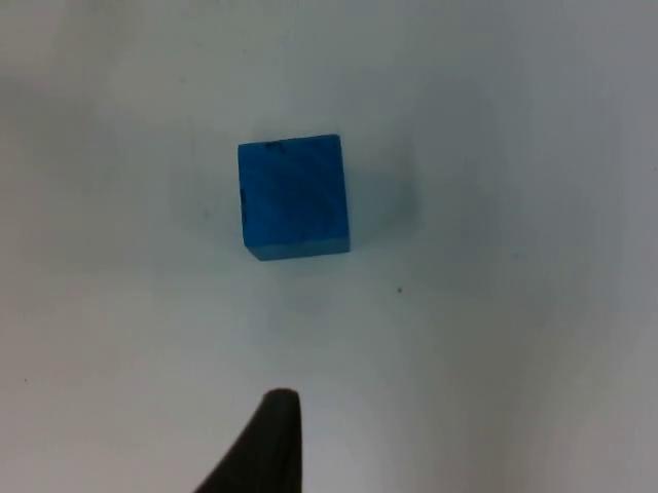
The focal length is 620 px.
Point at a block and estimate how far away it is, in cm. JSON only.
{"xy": [294, 197], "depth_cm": 29.6}
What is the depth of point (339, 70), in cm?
35.6
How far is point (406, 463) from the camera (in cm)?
32.1
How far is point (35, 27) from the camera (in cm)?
37.0
